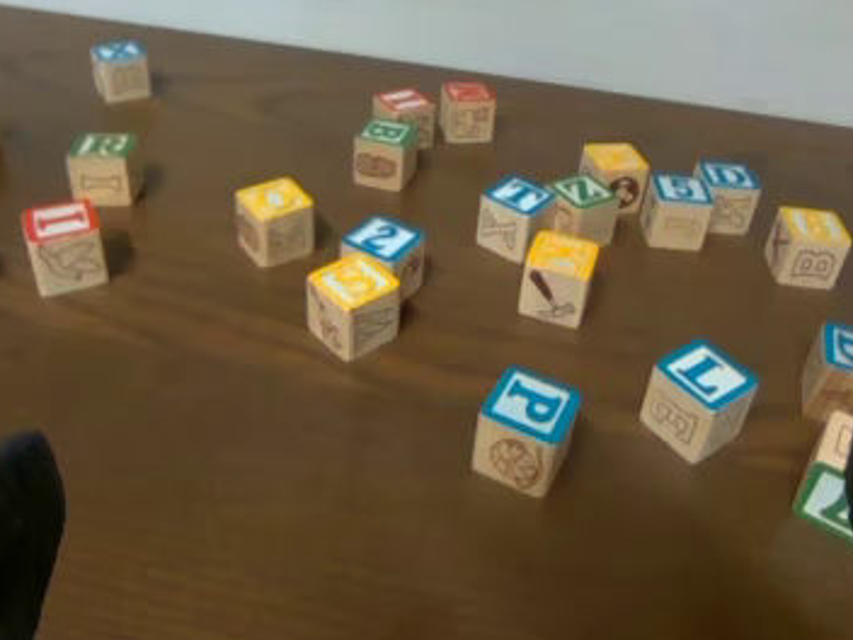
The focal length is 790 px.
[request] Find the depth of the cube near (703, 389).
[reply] The range from the camera to the cube near (703, 389) is 30.1 cm.
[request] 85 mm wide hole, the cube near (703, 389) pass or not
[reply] yep
